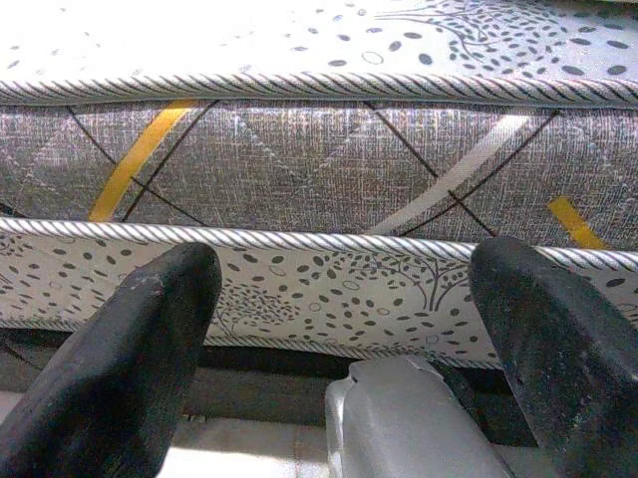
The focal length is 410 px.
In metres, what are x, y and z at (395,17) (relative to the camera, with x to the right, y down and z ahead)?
(0.036, -0.109, 0.201)

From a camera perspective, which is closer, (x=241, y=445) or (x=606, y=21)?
(x=606, y=21)

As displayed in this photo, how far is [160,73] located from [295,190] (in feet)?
0.242

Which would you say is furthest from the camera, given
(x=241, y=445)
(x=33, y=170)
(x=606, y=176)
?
(x=241, y=445)

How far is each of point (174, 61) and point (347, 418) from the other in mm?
188

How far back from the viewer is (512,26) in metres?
0.190

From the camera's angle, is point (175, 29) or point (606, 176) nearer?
point (606, 176)

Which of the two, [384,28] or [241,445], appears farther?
[241,445]

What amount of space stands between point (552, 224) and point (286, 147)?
0.118 m

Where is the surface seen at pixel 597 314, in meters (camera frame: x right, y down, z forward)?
(0.044, 0.012, 0.065)

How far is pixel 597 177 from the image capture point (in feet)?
0.527

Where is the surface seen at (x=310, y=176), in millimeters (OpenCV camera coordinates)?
(-5, -26, 170)

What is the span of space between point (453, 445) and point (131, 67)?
212mm

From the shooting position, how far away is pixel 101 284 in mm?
250

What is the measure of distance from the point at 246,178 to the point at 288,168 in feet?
0.064

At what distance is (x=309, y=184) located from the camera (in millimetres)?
172

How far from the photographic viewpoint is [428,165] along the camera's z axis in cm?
16.3

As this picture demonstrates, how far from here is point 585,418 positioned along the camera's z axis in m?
0.063

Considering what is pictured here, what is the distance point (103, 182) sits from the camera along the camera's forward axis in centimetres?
18.9

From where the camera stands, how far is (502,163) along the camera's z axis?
0.162m

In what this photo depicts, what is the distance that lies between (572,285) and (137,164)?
0.173 meters

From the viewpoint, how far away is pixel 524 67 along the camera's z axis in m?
0.171

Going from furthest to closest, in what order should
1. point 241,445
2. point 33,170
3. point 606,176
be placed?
point 241,445 > point 33,170 > point 606,176
